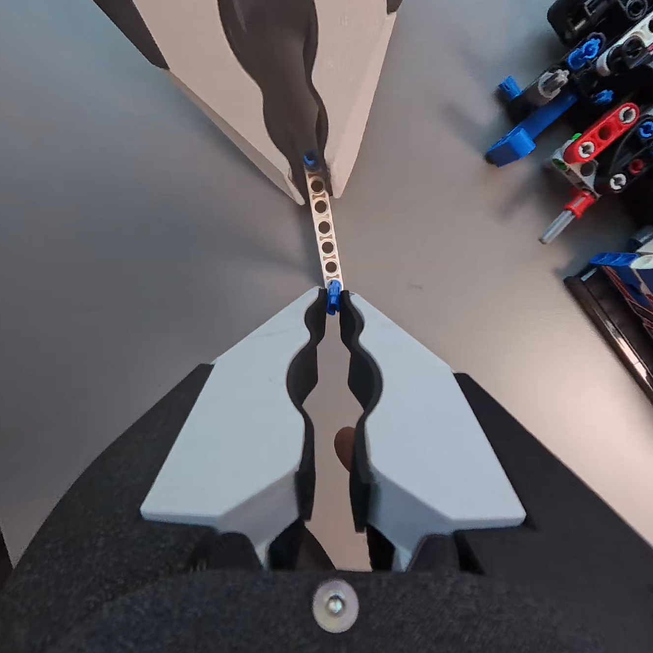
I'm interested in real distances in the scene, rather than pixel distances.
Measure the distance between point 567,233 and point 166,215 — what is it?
168 mm

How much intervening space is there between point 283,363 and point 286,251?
0.271 ft

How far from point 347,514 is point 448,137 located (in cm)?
17.9

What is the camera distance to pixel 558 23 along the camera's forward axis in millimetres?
136

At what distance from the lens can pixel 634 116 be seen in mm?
129

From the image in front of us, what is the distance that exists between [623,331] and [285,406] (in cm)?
16.1

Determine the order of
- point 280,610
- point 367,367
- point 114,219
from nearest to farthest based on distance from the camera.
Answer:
point 280,610 → point 367,367 → point 114,219

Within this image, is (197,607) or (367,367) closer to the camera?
(197,607)

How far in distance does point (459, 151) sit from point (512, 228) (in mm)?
39

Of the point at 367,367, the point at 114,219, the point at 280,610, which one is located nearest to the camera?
the point at 280,610

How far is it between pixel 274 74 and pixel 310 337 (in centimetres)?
11.1

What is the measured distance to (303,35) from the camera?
150 mm

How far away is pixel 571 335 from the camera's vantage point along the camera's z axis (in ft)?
0.571

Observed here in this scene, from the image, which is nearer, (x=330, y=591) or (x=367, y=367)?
(x=330, y=591)

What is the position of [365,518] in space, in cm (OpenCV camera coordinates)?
(0.8, 3.8, 7.7)

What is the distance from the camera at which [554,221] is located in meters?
0.148

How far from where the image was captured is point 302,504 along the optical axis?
0.074m

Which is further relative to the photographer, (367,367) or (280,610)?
(367,367)

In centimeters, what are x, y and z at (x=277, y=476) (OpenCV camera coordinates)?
(-0.8, 2.7, 7.0)

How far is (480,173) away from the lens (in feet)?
0.523

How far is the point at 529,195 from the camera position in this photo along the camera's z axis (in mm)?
161

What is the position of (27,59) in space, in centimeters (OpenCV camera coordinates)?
(-11.2, -10.0, 15.3)

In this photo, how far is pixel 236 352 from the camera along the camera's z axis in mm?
101
